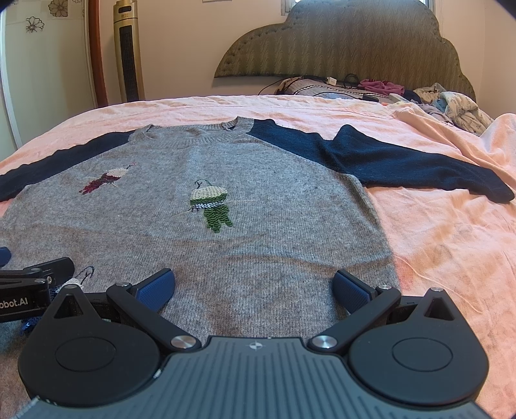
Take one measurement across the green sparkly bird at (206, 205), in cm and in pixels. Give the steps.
Actual span ≈ 2.8 cm
Opposite edges: (191, 208), (224, 203)
Span in pixels = √((224 - 191)² + (208 - 203)²) = 33 px
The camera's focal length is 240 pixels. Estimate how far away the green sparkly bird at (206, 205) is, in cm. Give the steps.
Distance from the camera = focal length · actual span / span in pixels = 240 · 2.8 / 33 = 20.4 cm
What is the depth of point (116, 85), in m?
1.151
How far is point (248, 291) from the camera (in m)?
0.136
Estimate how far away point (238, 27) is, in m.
1.020
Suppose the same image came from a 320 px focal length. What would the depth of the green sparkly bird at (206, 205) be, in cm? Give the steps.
Distance from the camera = focal length · actual span / span in pixels = 320 · 2.8 / 33 = 27.2 cm
